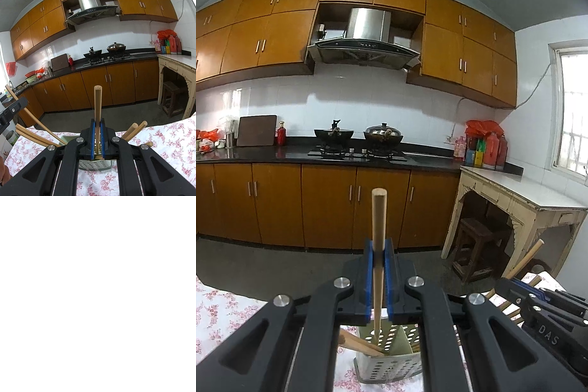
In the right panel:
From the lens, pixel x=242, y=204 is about 1.16 m away.
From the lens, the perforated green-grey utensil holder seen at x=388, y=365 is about 0.18 m away.
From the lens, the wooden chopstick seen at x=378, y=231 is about 0.10 m away.
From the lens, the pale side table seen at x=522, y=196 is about 0.82 m away.
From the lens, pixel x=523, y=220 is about 0.80 m away.
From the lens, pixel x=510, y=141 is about 1.76 m away.
